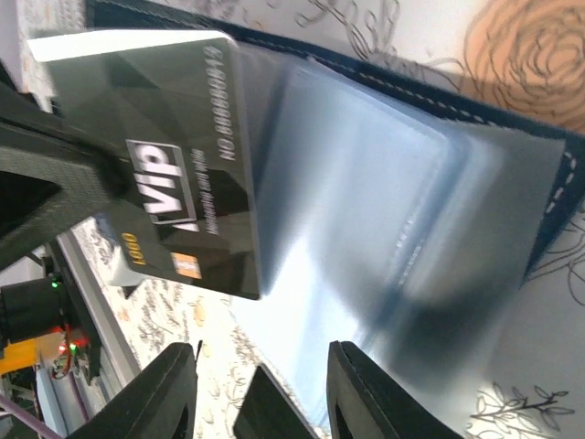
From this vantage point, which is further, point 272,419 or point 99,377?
point 99,377

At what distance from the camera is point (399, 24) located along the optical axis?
9.9 centimetres

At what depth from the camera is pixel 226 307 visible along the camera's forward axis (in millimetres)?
180

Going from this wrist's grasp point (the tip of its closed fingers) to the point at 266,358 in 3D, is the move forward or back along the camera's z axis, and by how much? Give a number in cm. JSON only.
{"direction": "forward", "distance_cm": 6.4}

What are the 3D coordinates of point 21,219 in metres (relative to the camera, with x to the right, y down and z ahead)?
(-0.091, 0.000, 0.123)

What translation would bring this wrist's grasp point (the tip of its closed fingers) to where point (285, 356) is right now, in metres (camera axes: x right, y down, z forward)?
(0.004, 0.014, 0.045)

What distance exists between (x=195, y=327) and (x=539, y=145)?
17.9 cm

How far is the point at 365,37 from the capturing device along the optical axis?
10.7 centimetres

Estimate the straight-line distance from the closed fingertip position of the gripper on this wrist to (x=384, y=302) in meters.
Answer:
0.033

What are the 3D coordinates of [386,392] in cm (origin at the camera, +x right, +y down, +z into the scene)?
(1.6, 2.9, 6.7)

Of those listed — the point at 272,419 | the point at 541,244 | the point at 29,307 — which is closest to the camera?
the point at 541,244

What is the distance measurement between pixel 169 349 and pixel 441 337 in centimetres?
6.4

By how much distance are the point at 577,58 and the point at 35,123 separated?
0.135 metres

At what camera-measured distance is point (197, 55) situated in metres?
0.083

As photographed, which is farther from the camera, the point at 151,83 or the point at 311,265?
the point at 311,265

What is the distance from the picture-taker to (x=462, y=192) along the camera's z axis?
82 millimetres

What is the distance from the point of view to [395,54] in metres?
0.101

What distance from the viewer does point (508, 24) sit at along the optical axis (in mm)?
82

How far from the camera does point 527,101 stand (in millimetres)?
82

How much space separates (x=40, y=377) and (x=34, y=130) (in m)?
0.713

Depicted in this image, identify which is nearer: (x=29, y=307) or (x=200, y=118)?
(x=200, y=118)

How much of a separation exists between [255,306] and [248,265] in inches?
1.22

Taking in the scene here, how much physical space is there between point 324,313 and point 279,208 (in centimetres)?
3.5

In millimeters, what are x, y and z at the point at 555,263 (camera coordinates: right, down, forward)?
(52, 9, 82)

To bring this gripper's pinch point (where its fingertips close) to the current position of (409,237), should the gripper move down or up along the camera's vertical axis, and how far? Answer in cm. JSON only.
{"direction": "up", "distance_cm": 3.1}

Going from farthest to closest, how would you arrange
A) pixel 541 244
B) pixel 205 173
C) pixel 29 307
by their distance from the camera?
pixel 29 307 > pixel 205 173 > pixel 541 244

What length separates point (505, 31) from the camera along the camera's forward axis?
0.083m
